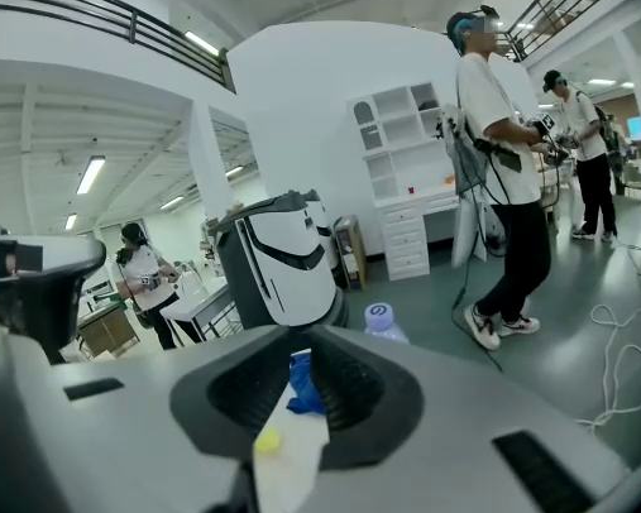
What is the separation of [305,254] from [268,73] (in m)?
2.48

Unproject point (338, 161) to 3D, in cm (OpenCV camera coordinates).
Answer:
(22.0, -107.7, 199.3)

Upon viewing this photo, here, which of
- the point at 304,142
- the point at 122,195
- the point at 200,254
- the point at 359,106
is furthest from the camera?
the point at 200,254

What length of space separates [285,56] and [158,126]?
6.277 ft

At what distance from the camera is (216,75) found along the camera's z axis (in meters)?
1.74

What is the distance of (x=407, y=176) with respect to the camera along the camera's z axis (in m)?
1.84

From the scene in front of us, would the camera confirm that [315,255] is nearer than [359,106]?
Yes

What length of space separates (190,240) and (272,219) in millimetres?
5287

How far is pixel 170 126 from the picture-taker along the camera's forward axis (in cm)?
169.6

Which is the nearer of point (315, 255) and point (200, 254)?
point (315, 255)

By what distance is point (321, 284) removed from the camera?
4.150ft

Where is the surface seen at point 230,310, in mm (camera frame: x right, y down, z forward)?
(-790, 500, 1578)

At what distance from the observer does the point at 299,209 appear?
1171mm

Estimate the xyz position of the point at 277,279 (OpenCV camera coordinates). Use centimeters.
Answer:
(-25.6, 14.4, 112.5)

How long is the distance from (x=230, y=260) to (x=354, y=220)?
1291 mm

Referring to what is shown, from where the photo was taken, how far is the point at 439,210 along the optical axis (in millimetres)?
1504

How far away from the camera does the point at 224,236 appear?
112.4cm

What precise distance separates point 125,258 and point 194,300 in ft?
2.23

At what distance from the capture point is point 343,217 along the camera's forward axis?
2.10 meters

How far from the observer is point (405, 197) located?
1692 mm

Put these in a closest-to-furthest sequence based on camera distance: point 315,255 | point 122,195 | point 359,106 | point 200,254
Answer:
1. point 315,255
2. point 359,106
3. point 122,195
4. point 200,254

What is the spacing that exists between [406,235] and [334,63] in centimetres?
212.1

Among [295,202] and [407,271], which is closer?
[295,202]
